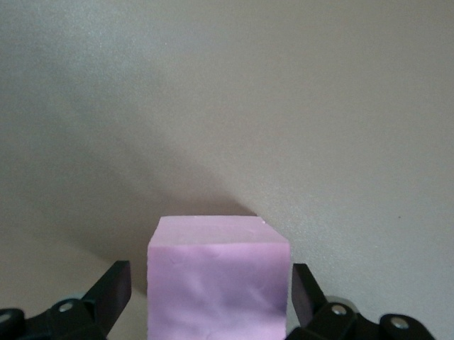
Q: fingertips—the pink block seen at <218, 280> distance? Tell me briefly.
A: Measured from the fingertips, the pink block seen at <218, 280> is 2.1 inches away.
